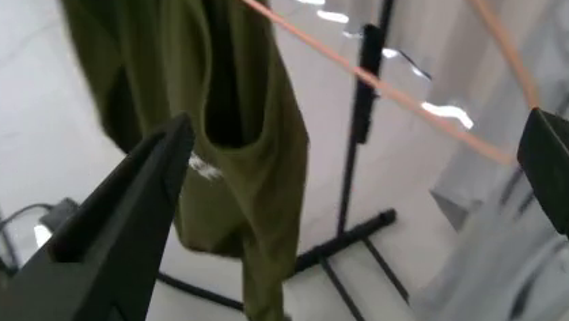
Question: Looking at this photo, what's the depth of the spot at pixel column 383, row 170? Answer in a sentence.
Answer: Relative to the camera, the spot at pixel column 383, row 170 sits at a depth of 1.45 meters.

Question: Depth estimate for the spot at pixel column 435, row 131, please. Answer in a sentence.
Answer: Measured from the camera, the spot at pixel column 435, row 131 is 1.55 meters away.

Question: How far back from the lens is the spot at pixel column 528, row 8? Answer in a sentence.
Answer: Along the camera's viewing axis, the spot at pixel column 528, row 8 is 1.12 meters out.

Question: The spot at pixel column 401, row 188 is how far from the camera? Answer in a sentence.
Answer: Measured from the camera, the spot at pixel column 401, row 188 is 1.41 meters away.

Question: How far is the spot at pixel column 480, row 21 from where the picture was taken? Answer in a sentence.
Answer: From the viewpoint of this photo, the spot at pixel column 480, row 21 is 1.29 meters away.

Question: In this picture, how far from the camera is the spot at pixel column 375, row 2? Answer in a sentence.
Answer: The spot at pixel column 375, row 2 has a depth from the camera of 1.66 meters.

Question: what depth is the spot at pixel column 228, row 297 at
Answer in a sentence.
Answer: Measured from the camera, the spot at pixel column 228, row 297 is 1.21 meters away.

Question: How far is the spot at pixel column 228, row 297 to the spot at pixel column 435, row 131? Answer in a sentence.
Answer: The straight-line distance between the spot at pixel column 228, row 297 and the spot at pixel column 435, row 131 is 0.90 meters.

